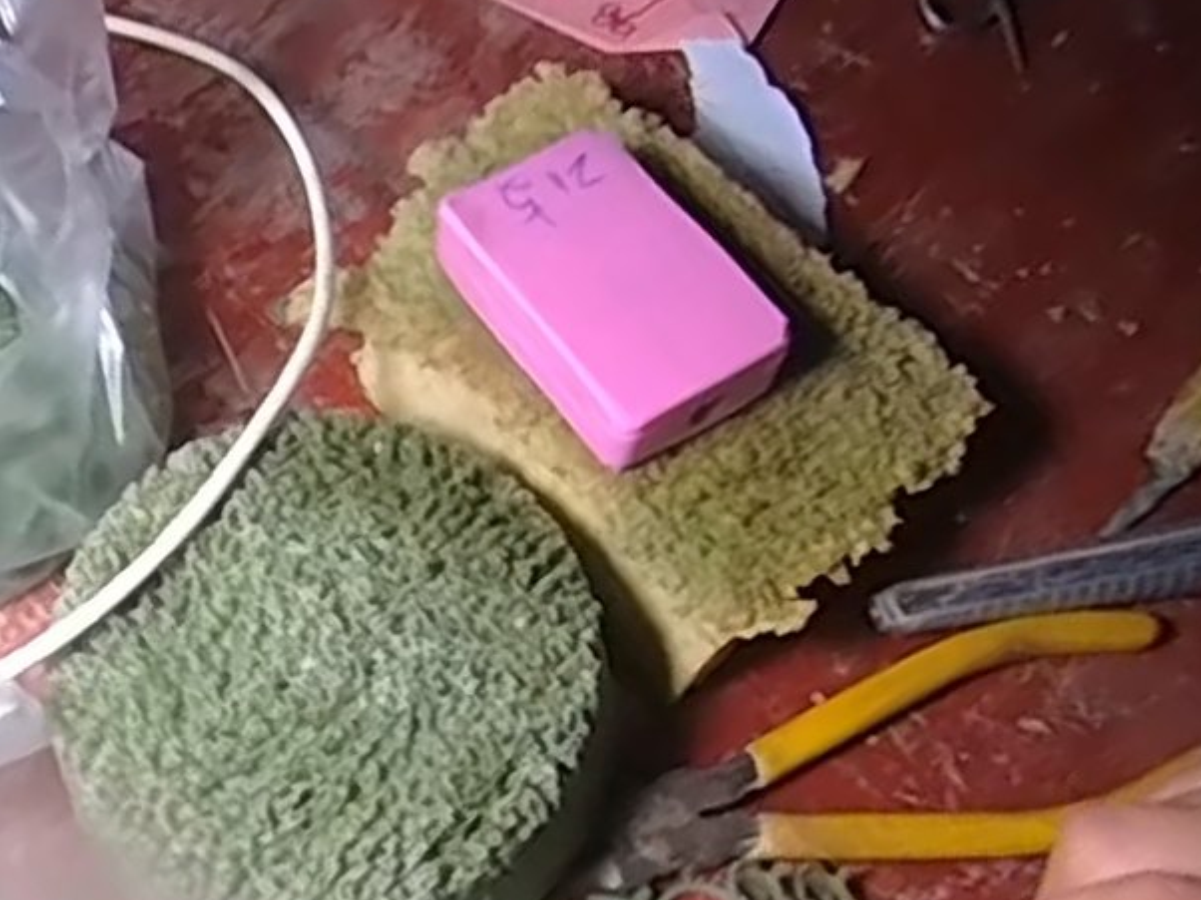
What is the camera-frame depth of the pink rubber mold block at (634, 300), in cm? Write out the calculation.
Edge pixels: (505, 168), (720, 423)
True size across the line of sight ≈ 6.9 cm
Size in the image = √((720 − 505)² + (423 − 168)²) = 334 px
Focal length ≈ 1320 px
Depth = focal length × true size ÷ size in the image = 1320 × 6.9 ÷ 334 = 27.3 cm
